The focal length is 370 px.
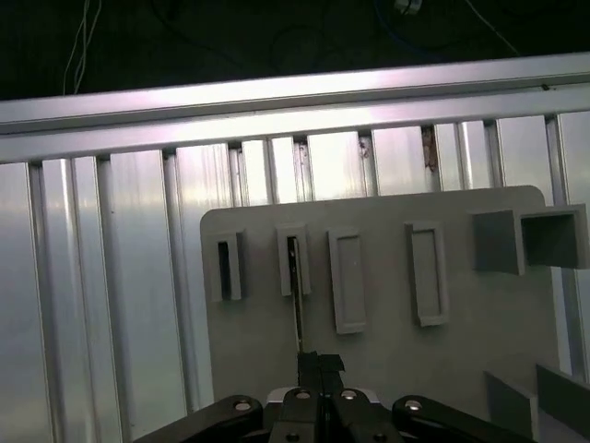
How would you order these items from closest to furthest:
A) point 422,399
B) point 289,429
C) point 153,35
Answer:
point 289,429
point 422,399
point 153,35

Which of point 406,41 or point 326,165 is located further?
point 406,41

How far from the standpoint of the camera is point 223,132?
0.725 feet

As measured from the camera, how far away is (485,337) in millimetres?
215

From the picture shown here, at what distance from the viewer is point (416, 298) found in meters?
0.21

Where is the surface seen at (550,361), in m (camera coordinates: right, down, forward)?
(0.154, 0.080, 0.216)

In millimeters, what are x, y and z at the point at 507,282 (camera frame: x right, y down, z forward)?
(128, 34, 217)

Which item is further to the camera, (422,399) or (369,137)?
(369,137)

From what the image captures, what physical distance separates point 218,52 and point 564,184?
40.19 inches

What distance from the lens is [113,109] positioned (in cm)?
21.7

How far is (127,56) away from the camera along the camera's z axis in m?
1.04

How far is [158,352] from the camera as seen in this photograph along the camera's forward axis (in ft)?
0.71

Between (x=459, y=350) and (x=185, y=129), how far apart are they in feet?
0.69

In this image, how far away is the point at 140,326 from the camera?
0.22 meters

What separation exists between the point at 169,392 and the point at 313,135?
0.18 m

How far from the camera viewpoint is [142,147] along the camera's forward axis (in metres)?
0.22

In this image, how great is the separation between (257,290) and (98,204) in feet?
0.36
